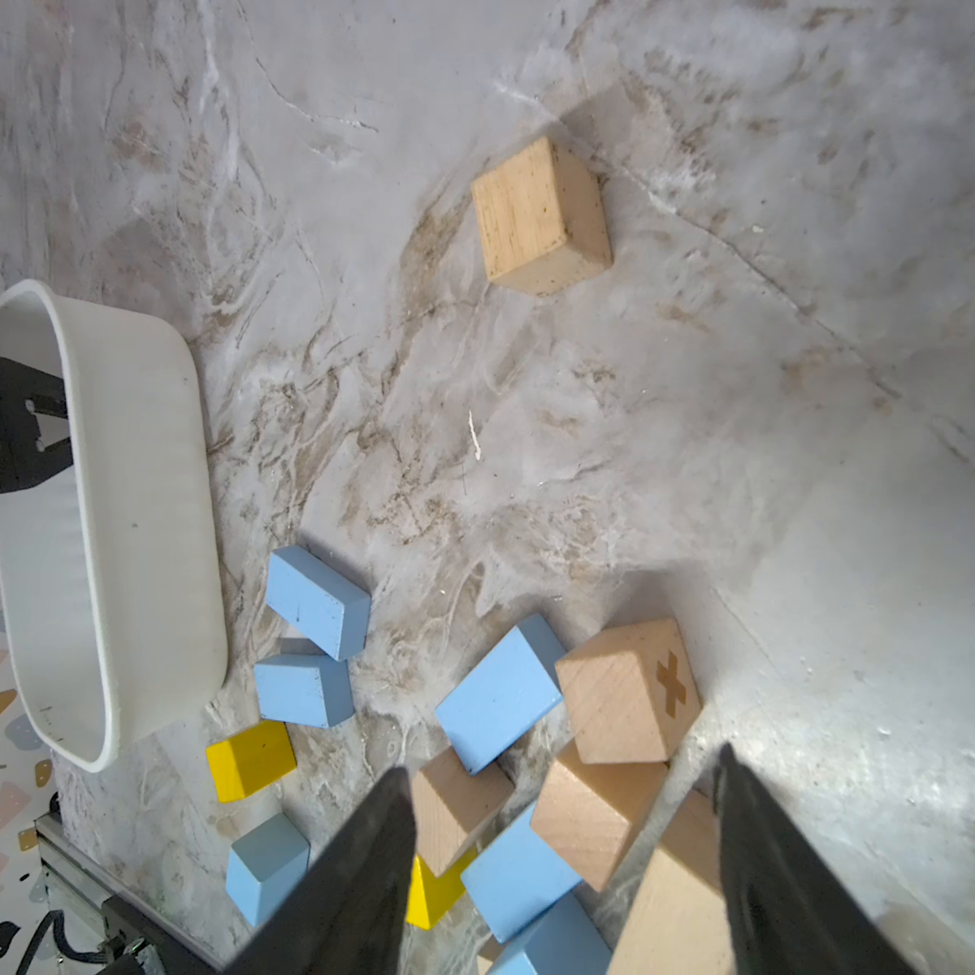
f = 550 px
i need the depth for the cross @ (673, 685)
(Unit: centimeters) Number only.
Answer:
16.3
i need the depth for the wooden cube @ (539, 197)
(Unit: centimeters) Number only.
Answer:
15.6
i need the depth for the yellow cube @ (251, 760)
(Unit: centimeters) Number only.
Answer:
29.2
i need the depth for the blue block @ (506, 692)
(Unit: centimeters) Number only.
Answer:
20.0
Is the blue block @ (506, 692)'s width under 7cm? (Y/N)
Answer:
Y
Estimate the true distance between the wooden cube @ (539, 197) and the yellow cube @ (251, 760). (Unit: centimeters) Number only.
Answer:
30.0
